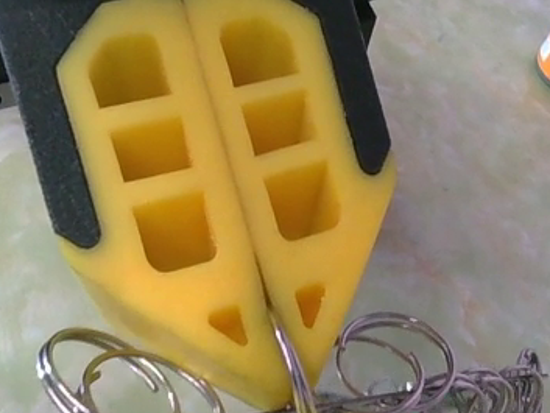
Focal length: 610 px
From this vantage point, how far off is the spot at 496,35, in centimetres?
It's 43.3 cm away.
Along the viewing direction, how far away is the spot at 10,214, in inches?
Around 11.3 in.
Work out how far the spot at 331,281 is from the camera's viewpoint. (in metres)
Depth: 0.090 m.
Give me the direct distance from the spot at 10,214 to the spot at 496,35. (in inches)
About 13.5 in apart.
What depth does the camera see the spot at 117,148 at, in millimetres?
The camera is 88 mm from the spot at 117,148.
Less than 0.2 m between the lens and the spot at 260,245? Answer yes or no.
yes
